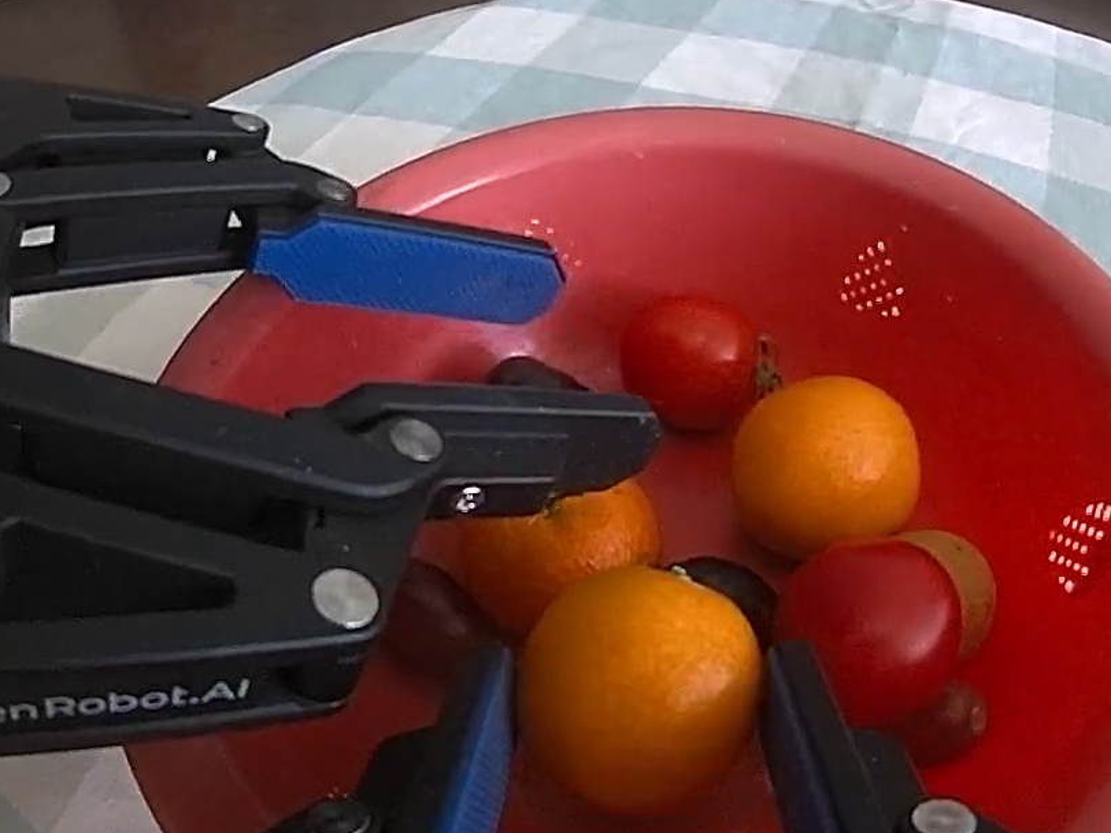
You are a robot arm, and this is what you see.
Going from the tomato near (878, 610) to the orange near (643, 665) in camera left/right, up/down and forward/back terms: 37 mm to the left, 4 mm down and 17 mm back.
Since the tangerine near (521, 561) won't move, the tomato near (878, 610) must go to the left in the image to meet it.
